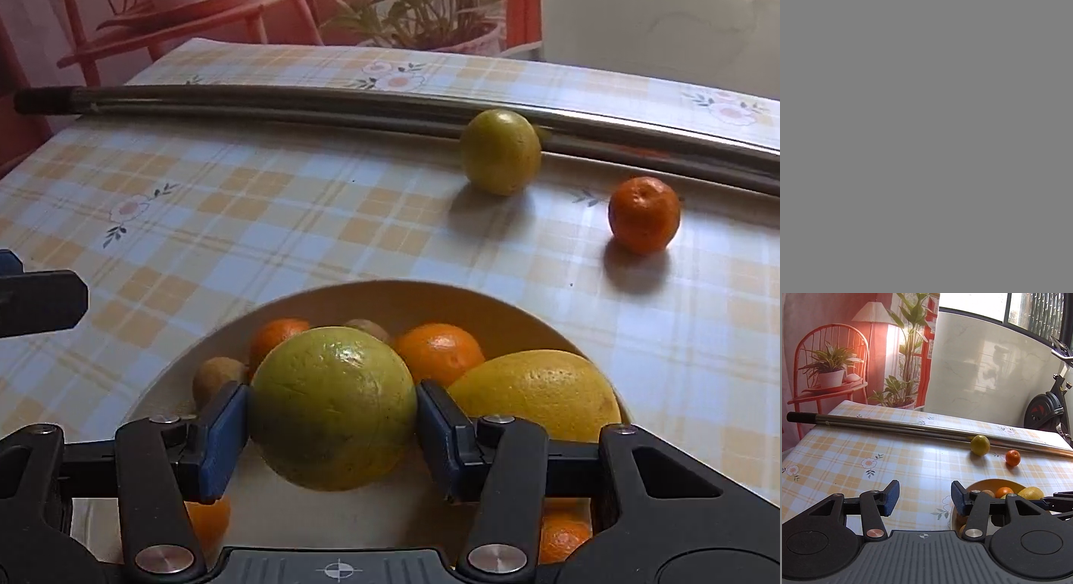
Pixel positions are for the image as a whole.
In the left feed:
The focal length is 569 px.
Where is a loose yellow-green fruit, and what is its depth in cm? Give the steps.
Location: (501, 151)
Endpoints: (500, 109), (500, 196)
Apparent span = 196 - 109 = 87 px
Actual span ≈ 4.9 cm
Distance from the camera = focal length · actual span / apparent span = 569 · 4.9 / 87 = 32.0 cm
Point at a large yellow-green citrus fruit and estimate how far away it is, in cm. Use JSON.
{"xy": [331, 405], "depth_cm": 12.9}
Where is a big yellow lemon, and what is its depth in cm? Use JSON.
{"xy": [539, 390], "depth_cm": 15.9}
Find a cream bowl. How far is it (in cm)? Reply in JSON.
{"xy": [405, 296], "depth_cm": 24.0}
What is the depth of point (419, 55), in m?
0.49
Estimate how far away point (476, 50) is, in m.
1.08
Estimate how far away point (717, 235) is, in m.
0.26
